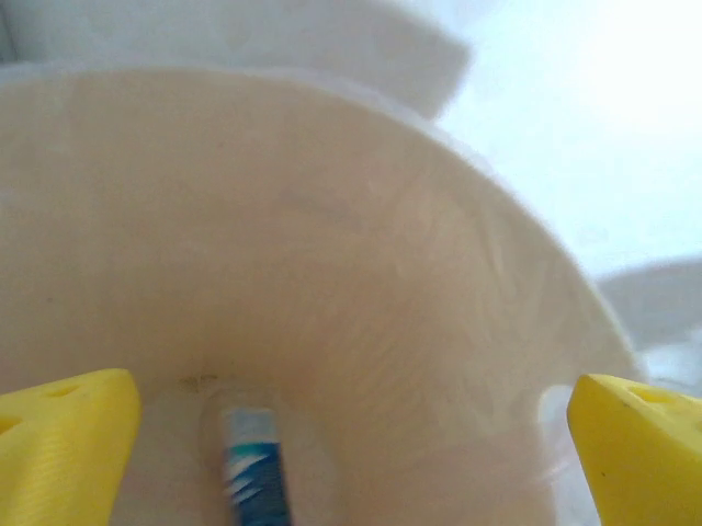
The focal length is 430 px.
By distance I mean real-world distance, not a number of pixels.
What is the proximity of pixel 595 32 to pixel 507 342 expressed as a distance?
0.169 m

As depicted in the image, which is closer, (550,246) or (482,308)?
(550,246)

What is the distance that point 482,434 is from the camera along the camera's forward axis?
21.6 cm

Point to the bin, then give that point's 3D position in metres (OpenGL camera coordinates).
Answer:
(329, 219), at (-0.011, 0.023, -0.237)

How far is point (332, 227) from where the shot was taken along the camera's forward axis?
9.47 inches

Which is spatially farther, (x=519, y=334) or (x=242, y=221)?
(x=242, y=221)

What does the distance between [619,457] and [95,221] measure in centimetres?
20.8

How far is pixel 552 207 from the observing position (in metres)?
0.309

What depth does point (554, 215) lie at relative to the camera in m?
0.314

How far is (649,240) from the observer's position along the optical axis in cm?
30.9

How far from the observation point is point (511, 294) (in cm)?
19.0

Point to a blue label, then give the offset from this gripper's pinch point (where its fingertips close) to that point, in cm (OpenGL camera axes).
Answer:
(258, 471), offset (-7.5, -14.0, -24.9)

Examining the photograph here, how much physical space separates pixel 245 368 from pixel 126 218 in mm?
197

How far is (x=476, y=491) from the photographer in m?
0.211

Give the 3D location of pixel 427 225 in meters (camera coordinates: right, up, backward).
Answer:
(0.039, 0.018, -0.214)

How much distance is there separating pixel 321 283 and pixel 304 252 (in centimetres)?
2.5

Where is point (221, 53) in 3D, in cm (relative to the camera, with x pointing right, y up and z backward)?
(-8.7, 14.0, -28.7)

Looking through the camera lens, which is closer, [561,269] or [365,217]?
[561,269]

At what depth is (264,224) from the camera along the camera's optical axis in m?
0.241
